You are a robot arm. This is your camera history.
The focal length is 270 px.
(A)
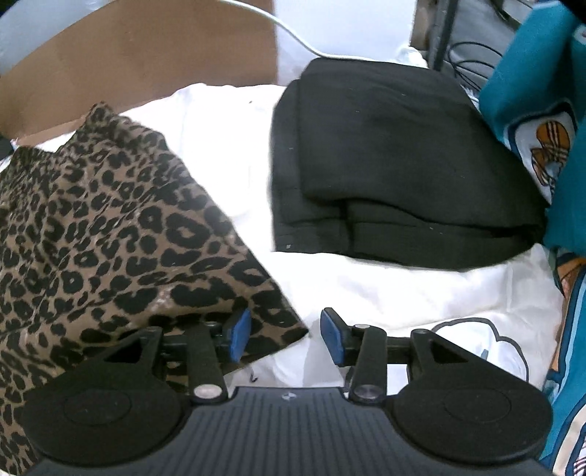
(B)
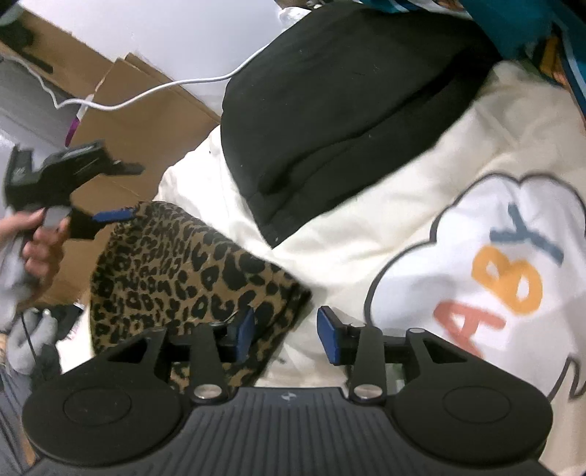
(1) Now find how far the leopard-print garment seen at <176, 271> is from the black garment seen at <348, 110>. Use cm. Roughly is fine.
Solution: 22 cm.
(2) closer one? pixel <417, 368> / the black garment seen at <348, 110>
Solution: Pixel <417, 368>.
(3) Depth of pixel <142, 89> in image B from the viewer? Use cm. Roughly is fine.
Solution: 33 cm.
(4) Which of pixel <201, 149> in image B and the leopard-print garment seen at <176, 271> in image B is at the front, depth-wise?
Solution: The leopard-print garment seen at <176, 271> in image B.
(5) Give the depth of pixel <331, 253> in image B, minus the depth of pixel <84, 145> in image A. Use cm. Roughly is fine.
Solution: -8 cm.
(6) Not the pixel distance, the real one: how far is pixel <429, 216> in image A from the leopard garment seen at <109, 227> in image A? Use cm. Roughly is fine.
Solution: 27 cm.
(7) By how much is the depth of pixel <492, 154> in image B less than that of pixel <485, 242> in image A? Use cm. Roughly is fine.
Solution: 5 cm.
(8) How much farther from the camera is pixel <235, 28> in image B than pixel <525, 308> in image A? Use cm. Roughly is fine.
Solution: 15 cm.
